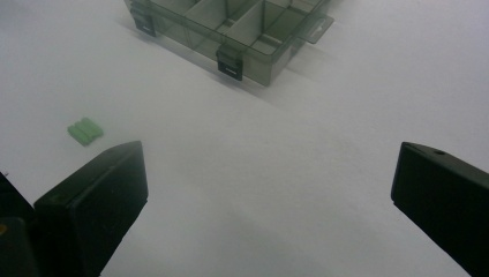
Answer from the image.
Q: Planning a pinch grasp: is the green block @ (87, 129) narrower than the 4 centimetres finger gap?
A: yes
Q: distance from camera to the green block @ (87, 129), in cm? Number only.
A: 22.4
